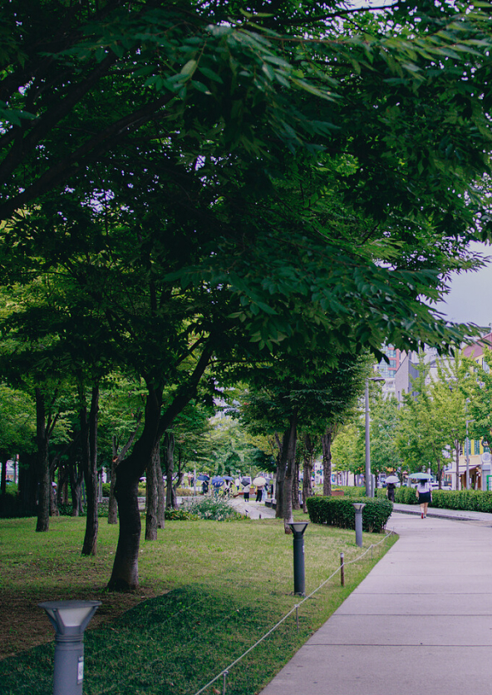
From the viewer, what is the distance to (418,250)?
32.8 feet

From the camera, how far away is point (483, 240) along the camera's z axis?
645 cm

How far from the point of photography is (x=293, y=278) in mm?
5027

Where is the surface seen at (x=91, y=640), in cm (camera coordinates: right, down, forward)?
(-157, 298, 702)

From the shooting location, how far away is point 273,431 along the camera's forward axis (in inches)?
977

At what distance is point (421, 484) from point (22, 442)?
63.2 feet

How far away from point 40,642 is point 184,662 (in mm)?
1748

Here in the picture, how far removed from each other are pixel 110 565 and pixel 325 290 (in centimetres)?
974

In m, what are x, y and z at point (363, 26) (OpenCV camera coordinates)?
(1.19, -3.25, 6.98)

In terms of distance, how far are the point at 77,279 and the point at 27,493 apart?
30637mm

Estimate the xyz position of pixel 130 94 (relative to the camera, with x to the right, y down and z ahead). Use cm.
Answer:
(-134, -295, 802)

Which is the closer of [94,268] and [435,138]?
[435,138]

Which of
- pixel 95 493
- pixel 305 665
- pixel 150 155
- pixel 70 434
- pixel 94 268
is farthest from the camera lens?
pixel 70 434

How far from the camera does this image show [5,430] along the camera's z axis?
25719mm

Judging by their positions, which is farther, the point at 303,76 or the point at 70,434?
the point at 70,434

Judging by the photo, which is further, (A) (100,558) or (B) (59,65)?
(A) (100,558)

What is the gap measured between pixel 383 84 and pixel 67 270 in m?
6.81

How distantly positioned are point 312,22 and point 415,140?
259 cm

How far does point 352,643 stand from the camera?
7.12 m

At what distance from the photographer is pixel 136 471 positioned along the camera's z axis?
10344 mm

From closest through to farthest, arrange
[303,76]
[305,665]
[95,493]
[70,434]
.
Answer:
[303,76]
[305,665]
[95,493]
[70,434]

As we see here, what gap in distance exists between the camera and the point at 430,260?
9648 mm

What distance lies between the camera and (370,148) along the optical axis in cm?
625
